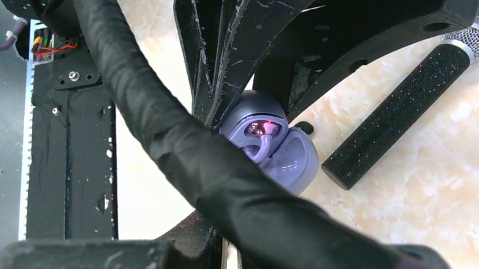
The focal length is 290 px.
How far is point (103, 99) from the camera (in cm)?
38.8
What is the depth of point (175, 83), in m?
0.379
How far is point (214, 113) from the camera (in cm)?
13.1
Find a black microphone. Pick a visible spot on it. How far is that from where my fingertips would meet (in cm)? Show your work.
Where the fingertips would meet: at (232, 186), depth ≈ 14.9 cm
Black microphone: at (465, 47), depth ≈ 29.2 cm
Ahead = object depth - fingertip depth = 29.2 - 14.9 = 14.3 cm
Right of the fingertips ≈ 23.4 cm
Down from the fingertips ≈ -12.2 cm
Distance = √(ahead² + right² + down²) = √(14.3² + 23.4² + (-12.2)²) = 30.0 cm
